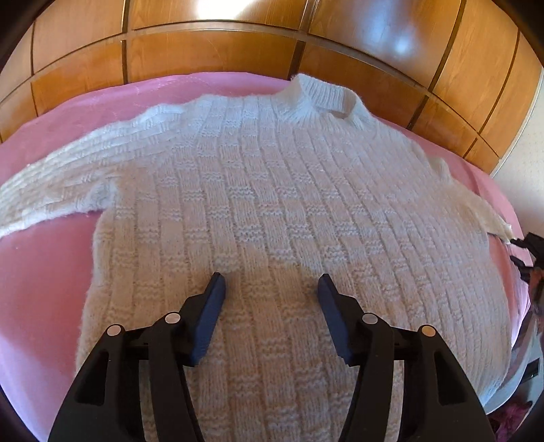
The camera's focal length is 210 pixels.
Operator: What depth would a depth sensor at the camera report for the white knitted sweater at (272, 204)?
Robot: The camera is 156 mm from the white knitted sweater at (272, 204).
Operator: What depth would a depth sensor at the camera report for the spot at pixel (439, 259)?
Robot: The camera is 150 mm from the spot at pixel (439, 259).
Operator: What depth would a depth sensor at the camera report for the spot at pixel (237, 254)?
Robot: The camera is 128 mm from the spot at pixel (237, 254).
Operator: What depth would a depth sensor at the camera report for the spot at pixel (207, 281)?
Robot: The camera is 115 mm from the spot at pixel (207, 281).
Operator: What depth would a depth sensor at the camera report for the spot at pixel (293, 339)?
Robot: The camera is 103 mm from the spot at pixel (293, 339).
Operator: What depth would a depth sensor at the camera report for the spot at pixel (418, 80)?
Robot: The camera is 355 mm from the spot at pixel (418, 80).
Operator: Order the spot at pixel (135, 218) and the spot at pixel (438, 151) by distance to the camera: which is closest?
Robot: The spot at pixel (135, 218) is in front.
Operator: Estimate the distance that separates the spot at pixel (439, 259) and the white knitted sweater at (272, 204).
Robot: Roughly 166 mm in a straight line.
